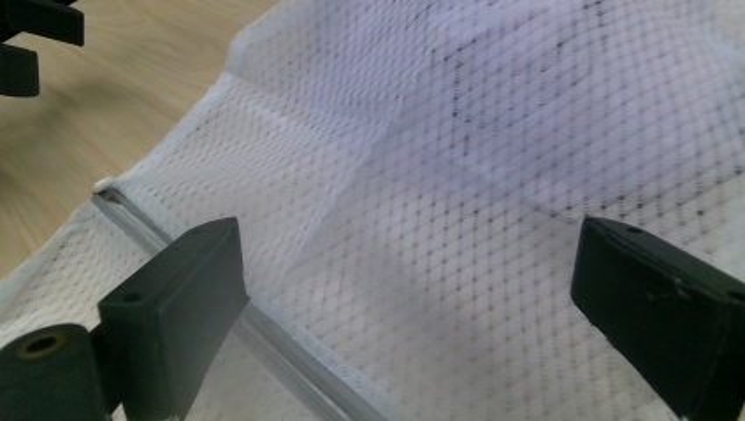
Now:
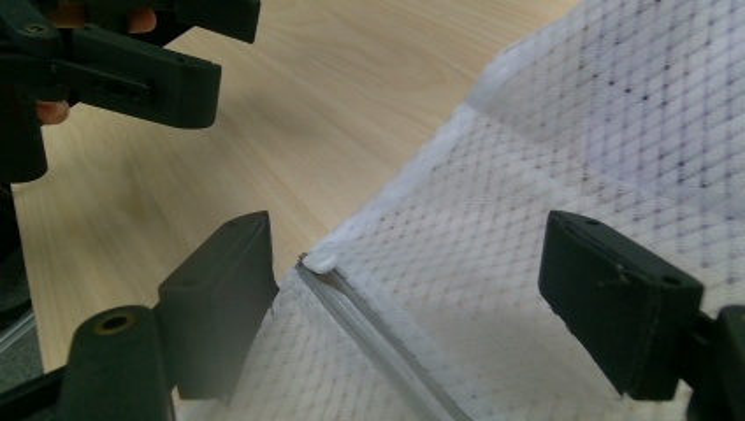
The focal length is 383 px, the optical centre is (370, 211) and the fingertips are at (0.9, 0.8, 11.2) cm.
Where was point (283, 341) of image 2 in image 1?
[79, 248]
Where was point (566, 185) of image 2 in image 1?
[290, 119]
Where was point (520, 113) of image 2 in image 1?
[258, 72]
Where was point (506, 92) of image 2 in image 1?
[247, 59]
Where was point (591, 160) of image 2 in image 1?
[305, 101]
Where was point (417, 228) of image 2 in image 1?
[187, 159]
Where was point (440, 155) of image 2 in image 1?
[205, 108]
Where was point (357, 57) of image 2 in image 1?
[166, 48]
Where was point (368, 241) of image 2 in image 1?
[151, 173]
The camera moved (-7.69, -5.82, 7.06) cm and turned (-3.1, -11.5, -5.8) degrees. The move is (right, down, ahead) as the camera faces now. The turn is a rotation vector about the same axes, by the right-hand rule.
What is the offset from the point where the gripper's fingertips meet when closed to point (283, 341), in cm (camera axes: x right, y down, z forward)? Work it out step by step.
Same point in image 1: (79, 248)
Lens distortion: small
Without the rotation = (79, 248) rotated by (3.1, 11.5, 5.8) degrees = (185, 202)
Shift in y = 202 - 341 = -139 px
Pixels from centre = 202 - 211 = -9 px
Depth = (focal length * move down - pixels from centre * move ahead) / shift = (383 * (-5.82) - (-9) * 7.06) / (-139) = (-2229.06 - (-63.54)) / (-139) = -2165.52 / (-139) = 15.6 cm
Right of the camera = (x - centre x) * depth / focal length = (283 - 370) * 15.6 / 383 = -3.5 cm
Down from the camera = (y - centre y) * depth / focal length = (341 - 211) * 15.6 / 383 = 5.3 cm
From the fingertips = (right, down, depth) - fingertips = (-3.5, 5.3, 15.6) - (0.9, 0.8, 11.2) = (-4.4, 4.5, 4.4) cm
Between the fingers? no
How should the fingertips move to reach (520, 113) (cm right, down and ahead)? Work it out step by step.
Same point in image 1: (258, 72)
Lens distortion: small
Without the rotation = (258, 72) rotated by (3.1, 11.5, 5.8) degrees = (351, 46)
Shift in x = 351 - 520 = -169 px
Pixels from centre = 351 - 370 = -19 px
Depth = (focal length * move right - pixels from centre * move ahead) / shift = (383 * (-7.69) - (-19) * 7.06) / (-169) = (-2945.27 - (-134.14)) / (-169) = -2811.13 / (-169) = 16.6 cm
Right of the camera = (x - centre x) * depth / focal length = (520 - 370) * 16.6 / 383 = 6.5 cm
Down from the camera = (y - centre y) * depth / focal length = (113 - 211) * 16.6 / 383 = -4.2 cm
From the fingertips = (right, down, depth) - fingertips = (6.5, -4.2, 16.6) - (0.9, 0.8, 11.2) = (5.6, -5.0, 5.4) cm
Between the fingers? no
